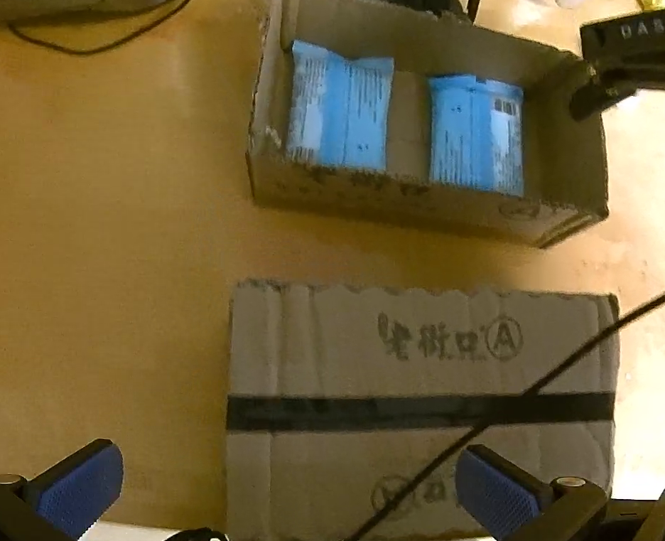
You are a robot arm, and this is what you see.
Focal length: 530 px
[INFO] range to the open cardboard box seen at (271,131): 28.1 cm
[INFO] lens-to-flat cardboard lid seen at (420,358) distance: 25.3 cm
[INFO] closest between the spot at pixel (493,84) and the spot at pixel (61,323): the spot at pixel (61,323)
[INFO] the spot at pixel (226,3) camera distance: 37.7 cm
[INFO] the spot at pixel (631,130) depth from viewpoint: 41.3 cm
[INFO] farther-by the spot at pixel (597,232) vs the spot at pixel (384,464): 14.2 cm
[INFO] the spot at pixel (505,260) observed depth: 36.0 cm
